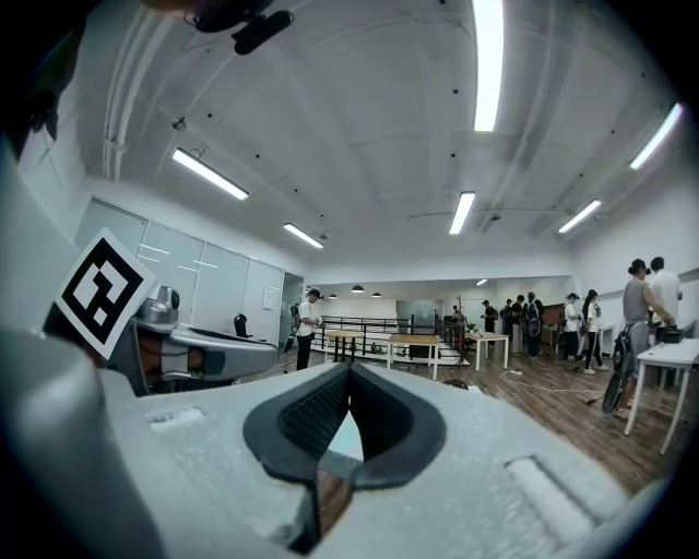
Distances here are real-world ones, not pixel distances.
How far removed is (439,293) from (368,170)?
17.599ft

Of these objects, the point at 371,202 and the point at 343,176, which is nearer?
the point at 343,176

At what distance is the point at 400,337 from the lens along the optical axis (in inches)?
132.94

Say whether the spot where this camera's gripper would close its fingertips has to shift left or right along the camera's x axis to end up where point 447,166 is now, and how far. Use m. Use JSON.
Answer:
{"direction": "right", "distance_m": 1.584}

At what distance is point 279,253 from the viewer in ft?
13.438

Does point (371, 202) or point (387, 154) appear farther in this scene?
point (371, 202)

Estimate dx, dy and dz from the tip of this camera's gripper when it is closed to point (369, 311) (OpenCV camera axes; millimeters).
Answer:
(658, 1032, 5649)

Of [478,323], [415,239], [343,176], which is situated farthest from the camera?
[478,323]

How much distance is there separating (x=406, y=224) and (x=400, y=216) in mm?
381

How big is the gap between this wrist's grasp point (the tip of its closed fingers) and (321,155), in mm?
3010

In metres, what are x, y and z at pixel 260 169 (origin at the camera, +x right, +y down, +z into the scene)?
(-1.614, -1.984, 2.376)

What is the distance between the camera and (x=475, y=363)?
10.529 ft

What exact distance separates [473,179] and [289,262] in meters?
4.658

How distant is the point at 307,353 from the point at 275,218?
3331mm

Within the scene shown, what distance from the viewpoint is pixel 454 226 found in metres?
2.491

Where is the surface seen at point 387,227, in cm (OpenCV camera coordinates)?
(98.7, -147.9, 435.5)

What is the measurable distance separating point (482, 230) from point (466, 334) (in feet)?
8.948

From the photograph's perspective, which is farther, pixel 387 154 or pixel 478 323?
pixel 478 323

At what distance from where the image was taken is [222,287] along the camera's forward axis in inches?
106.49

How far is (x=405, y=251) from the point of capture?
14.022 feet

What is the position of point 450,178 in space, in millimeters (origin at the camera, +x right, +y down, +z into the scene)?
(1757, -1825, 2380)

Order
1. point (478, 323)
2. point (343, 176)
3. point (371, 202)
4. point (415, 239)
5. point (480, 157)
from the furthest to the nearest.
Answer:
point (478, 323), point (415, 239), point (371, 202), point (343, 176), point (480, 157)

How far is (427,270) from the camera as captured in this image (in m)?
3.985

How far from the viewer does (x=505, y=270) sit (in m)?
3.237

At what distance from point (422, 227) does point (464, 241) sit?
1.193 metres

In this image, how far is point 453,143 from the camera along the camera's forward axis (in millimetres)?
1720

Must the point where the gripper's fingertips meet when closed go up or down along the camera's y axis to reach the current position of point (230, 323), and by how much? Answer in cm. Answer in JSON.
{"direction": "down", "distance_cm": 79.4}
